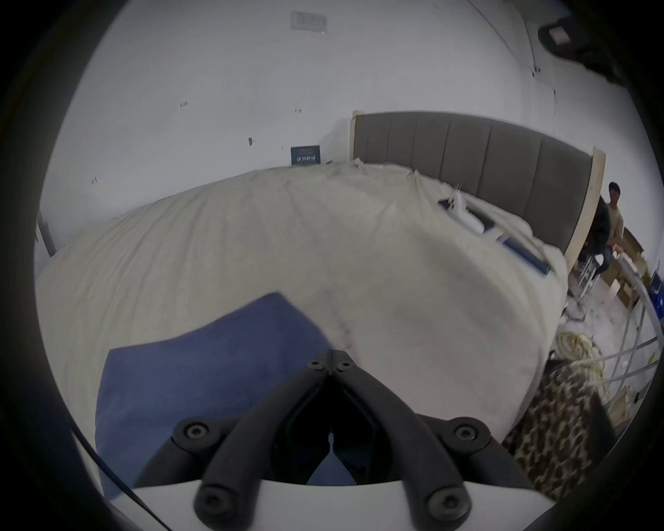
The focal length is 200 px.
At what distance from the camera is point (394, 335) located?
18.1cm

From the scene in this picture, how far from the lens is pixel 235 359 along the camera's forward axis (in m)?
0.148

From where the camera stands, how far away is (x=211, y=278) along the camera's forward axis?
236 mm

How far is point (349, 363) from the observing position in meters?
0.089

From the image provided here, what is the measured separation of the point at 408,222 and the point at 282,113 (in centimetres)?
94.8

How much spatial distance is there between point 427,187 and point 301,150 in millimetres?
765

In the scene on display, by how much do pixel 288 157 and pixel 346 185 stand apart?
623mm

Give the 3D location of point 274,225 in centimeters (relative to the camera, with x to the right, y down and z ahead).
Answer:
(-10.9, -7.6, 35.4)

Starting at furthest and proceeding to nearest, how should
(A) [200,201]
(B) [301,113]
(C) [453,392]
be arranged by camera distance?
(B) [301,113] → (A) [200,201] → (C) [453,392]

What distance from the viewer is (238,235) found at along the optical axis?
32.5 centimetres

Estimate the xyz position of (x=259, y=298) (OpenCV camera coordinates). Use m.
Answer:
(-0.084, 0.037, 0.213)

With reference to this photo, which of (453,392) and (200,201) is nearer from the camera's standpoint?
(453,392)

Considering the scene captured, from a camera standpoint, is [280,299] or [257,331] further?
[280,299]

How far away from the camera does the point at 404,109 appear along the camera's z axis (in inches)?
42.09

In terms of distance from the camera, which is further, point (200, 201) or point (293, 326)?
point (200, 201)

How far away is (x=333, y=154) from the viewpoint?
1.079 metres

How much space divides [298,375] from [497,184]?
64.4 cm

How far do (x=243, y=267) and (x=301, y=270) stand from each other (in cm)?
8.5

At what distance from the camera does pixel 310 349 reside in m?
0.162

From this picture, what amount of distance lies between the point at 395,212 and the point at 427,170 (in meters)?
0.386

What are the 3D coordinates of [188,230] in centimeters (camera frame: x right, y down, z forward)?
(-31.3, -7.8, 34.7)

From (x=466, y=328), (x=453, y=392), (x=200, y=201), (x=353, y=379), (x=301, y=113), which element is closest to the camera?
(x=353, y=379)

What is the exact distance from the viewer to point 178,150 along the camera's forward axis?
66.6cm
